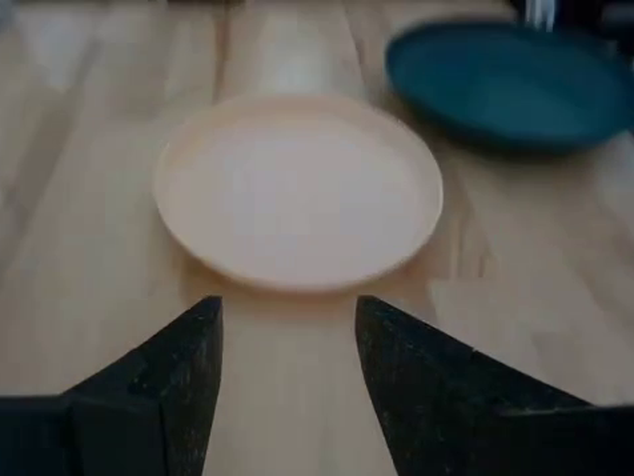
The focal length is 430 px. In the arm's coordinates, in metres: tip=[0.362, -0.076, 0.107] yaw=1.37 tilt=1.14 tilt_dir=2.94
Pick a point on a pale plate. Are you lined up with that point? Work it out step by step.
Pale plate: at (300, 191)
Where the gripper would land if lowered vertically: (282, 466)
Gap right in the image ≈ 0.019 m
Gap up in the image ≈ 0.173 m
Image right, in the arm's axes = (cos(yaw), sin(yaw)) = (cos(1.37), sin(1.37)) = (0.199, 0.980)
Image up, in the arm's axes = (-sin(yaw), cos(yaw)) = (-0.980, 0.199)
Move = gap right × image right + gap up × image up = 0.019 × (0.199, 0.980) + 0.173 × (-0.980, 0.199) = (-0.166, 0.053) m
New position = tip + move = (0.362, -0.076) + (-0.166, 0.053) = (0.196, -0.023) m
Distance to move = √((-0.166)² + 0.053²) = 0.174 m
Lined up (within 0.02 m)? 0.174 ≥ 0.02, so no
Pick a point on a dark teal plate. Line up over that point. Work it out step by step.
Dark teal plate: at (525, 88)
Where the gripper would land if lowered vertically: (282, 466)
Gap right in the image ≈ 0.226 m
Gap up in the image ≈ 0.301 m
Image right, in the arm's axes = (cos(yaw), sin(yaw)) = (cos(1.37), sin(1.37)) = (0.199, 0.980)
Image up, in the arm's axes = (-sin(yaw), cos(yaw)) = (-0.980, 0.199)
Move = gap right × image right + gap up × image up = 0.226 × (0.199, 0.980) + 0.301 × (-0.980, 0.199) = (-0.250, 0.281) m
New position = tip + move = (0.362, -0.076) + (-0.250, 0.281) = (0.112, 0.205) m
Distance to move = √((-0.250)² + 0.281²) = 0.376 m
Lined up before the move (within 0.02 m)? 0.376 ≥ 0.02, so no
